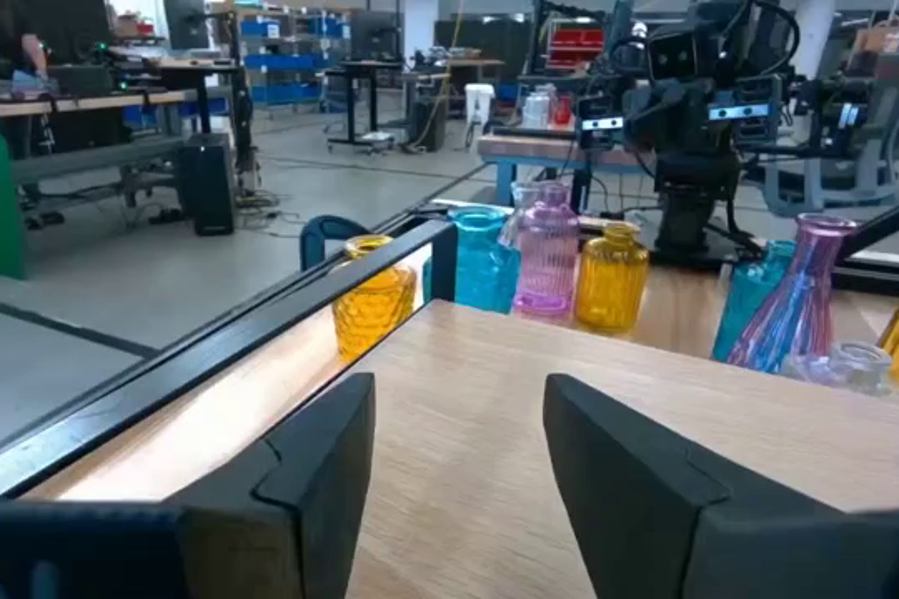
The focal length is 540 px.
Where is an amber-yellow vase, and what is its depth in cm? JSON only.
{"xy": [611, 277], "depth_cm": 50.5}
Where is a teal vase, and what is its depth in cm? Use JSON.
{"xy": [486, 268], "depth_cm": 41.3}
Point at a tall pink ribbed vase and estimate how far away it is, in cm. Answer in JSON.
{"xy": [789, 326], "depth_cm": 37.4}
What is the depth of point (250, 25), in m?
6.223
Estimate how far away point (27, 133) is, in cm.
289.1
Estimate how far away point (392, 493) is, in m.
0.124
